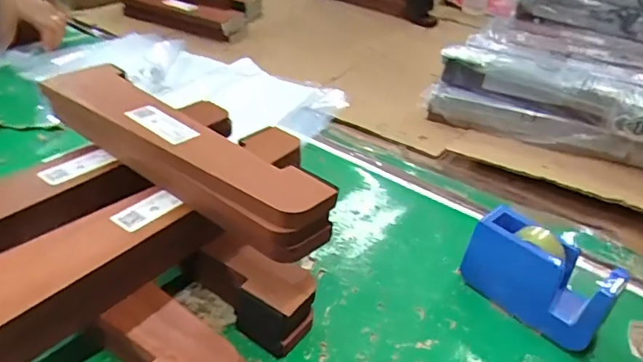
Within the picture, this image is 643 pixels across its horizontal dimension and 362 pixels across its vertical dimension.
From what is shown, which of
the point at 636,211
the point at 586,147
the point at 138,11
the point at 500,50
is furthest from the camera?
the point at 138,11

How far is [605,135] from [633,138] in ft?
0.115

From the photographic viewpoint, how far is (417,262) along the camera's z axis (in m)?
0.529

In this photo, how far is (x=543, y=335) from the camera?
45.6 centimetres

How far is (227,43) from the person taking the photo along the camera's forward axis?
1.007 m

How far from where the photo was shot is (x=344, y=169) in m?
0.666

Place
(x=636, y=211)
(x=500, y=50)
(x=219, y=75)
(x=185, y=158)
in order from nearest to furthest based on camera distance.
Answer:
1. (x=185, y=158)
2. (x=636, y=211)
3. (x=500, y=50)
4. (x=219, y=75)

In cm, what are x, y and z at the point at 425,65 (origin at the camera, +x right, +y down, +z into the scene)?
(20.1, -22.4, 96.5)

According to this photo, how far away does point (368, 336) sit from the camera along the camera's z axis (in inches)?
17.53

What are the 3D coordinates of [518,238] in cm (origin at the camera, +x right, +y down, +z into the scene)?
(18.1, 5.2, 45.5)

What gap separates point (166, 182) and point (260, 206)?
11.7 cm

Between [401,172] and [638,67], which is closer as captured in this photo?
[401,172]

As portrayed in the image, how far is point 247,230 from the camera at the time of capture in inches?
15.49

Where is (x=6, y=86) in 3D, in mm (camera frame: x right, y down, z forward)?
(-491, -148, 776)

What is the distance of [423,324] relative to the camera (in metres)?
0.460

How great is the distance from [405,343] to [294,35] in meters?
0.942

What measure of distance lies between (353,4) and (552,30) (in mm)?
546

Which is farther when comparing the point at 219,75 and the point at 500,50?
the point at 219,75

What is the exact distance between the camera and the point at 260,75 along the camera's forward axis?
0.860 meters

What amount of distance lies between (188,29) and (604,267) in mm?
859

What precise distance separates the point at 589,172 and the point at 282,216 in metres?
0.525

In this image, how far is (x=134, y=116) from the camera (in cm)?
46.7

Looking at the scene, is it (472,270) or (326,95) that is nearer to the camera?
(472,270)
